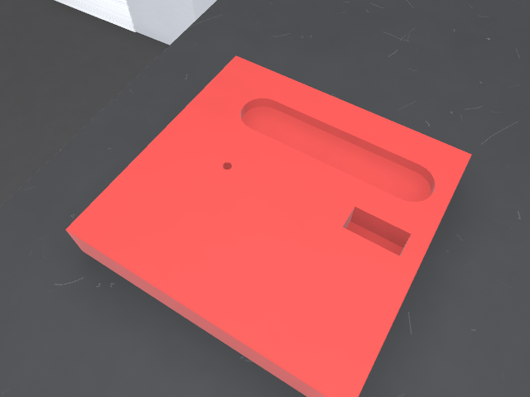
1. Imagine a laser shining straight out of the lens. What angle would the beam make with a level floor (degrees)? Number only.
57
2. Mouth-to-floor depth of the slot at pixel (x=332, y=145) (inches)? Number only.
0.4
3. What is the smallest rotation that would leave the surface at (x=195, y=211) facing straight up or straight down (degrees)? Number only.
0
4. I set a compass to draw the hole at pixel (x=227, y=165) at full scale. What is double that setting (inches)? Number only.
0.3
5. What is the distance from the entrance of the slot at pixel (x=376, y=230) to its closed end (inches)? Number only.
0.8
